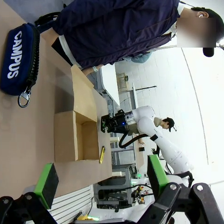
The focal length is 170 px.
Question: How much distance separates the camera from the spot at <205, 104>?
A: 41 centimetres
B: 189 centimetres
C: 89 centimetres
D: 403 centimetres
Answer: D

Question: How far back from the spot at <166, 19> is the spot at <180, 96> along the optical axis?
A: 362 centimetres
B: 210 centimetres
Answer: A

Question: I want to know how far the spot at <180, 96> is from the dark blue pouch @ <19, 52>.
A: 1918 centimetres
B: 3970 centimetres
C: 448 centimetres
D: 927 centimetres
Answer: C

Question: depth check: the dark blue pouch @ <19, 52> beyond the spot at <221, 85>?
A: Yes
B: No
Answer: B

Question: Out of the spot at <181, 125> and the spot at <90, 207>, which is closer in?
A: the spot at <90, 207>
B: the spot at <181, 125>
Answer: A

